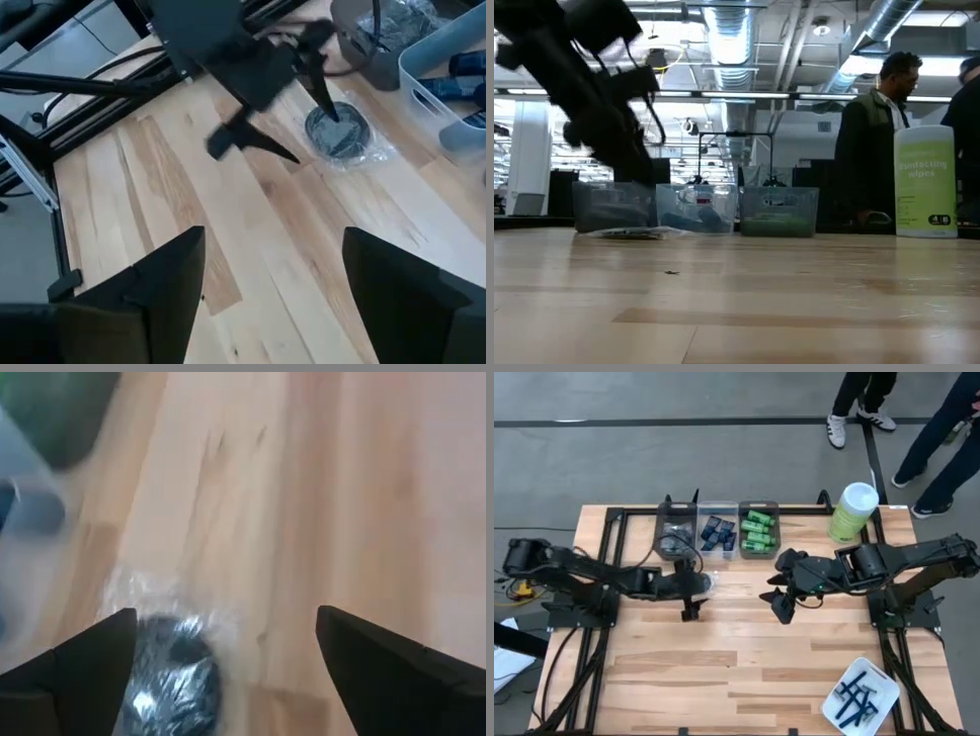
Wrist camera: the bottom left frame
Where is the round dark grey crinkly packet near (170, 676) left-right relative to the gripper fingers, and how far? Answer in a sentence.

Seen from the wrist camera, the round dark grey crinkly packet near (170, 676) is offset from the fingertips by 1.0 inches to the left.

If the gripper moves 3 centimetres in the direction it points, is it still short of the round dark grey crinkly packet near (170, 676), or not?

Yes.

